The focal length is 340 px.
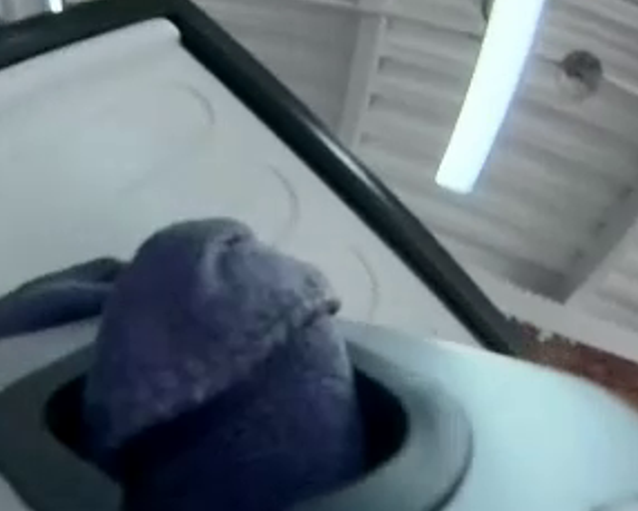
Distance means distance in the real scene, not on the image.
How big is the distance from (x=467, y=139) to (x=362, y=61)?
2.112 ft

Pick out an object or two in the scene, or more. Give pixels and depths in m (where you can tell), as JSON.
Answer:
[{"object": "cloth", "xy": [210, 373], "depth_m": 0.073}, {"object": "door", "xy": [23, 195]}]

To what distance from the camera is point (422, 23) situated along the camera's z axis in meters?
1.45

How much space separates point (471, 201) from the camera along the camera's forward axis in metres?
2.11

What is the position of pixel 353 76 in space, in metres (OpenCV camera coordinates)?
(0.219, -0.907, 1.614)

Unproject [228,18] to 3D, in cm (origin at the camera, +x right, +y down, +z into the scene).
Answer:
(-52.3, -149.9, 173.3)

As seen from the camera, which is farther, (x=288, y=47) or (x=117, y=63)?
(x=288, y=47)

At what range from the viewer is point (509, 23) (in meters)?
1.02

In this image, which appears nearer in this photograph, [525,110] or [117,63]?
[117,63]

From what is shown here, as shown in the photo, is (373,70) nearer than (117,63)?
No

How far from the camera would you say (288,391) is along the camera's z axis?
3.07 inches

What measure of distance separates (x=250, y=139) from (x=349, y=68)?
6.218ft

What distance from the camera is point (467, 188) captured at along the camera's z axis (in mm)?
1590

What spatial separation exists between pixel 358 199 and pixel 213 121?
0.09 m

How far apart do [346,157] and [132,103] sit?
116 millimetres

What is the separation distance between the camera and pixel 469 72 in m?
1.57

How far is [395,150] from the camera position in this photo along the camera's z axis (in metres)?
2.04

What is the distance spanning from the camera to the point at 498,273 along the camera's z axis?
2300mm
